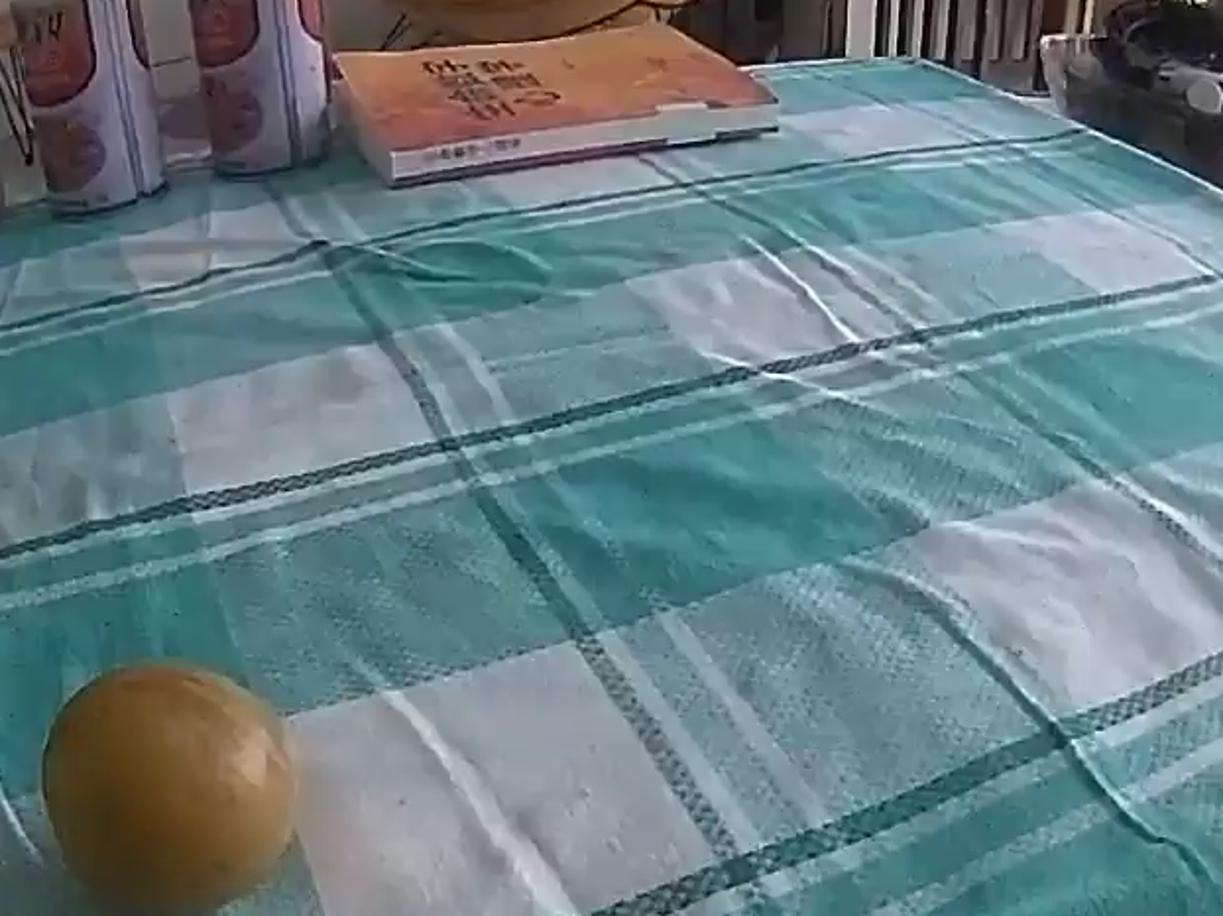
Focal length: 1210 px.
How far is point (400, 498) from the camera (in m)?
0.34
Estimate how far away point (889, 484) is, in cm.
33.3
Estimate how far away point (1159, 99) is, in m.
0.73
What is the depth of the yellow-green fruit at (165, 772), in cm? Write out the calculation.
Real span ≈ 4.7 cm
Edges: (137, 666), (204, 913)
Span in pixels = √((204 − 137)² + (913 − 666)²) = 256 px
Depth = focal length × real span ÷ span in pixels = 1210 × 4.7 ÷ 256 = 22.2 cm
